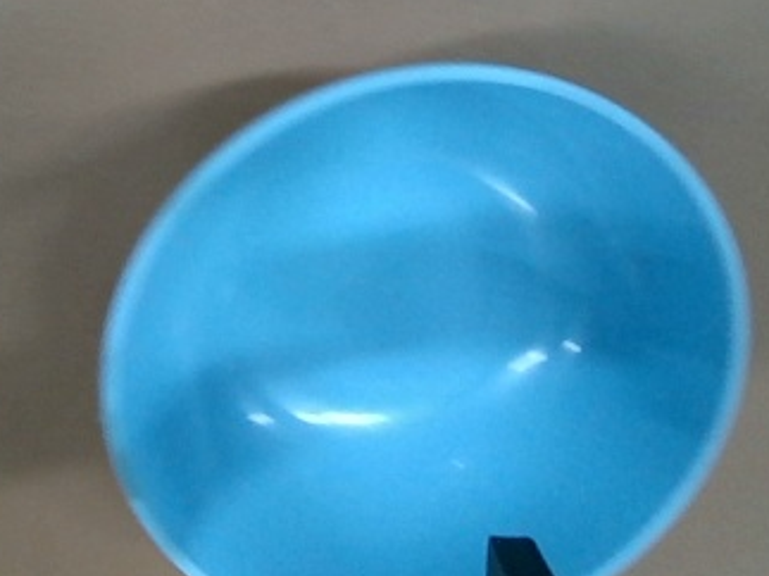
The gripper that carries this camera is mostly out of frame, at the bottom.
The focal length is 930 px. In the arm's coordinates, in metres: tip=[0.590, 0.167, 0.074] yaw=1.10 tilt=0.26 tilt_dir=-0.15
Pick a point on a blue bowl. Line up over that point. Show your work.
Blue bowl: at (436, 312)
Where the gripper would land: (212, 399)
Offset right in the image ≈ 0.058 m
Offset up in the image ≈ 0.010 m
Image right, in the arm's axes = (cos(yaw), sin(yaw)) = (cos(1.10), sin(1.10)) = (0.454, 0.891)
Image up, in the arm's axes = (-sin(yaw), cos(yaw)) = (-0.891, 0.454)
Move = offset right * image right + offset up * image up = 0.058 * (0.454, 0.891) + 0.010 * (-0.891, 0.454) = (0.017, 0.056) m
Target = tip + move = (0.590, 0.167) + (0.017, 0.056) = (0.607, 0.223) m
Distance to move = sqrt(0.017^2 + 0.056^2) = 0.059 m
Already lined up (within 0.02 m)? 0.059 >= 0.02, so no
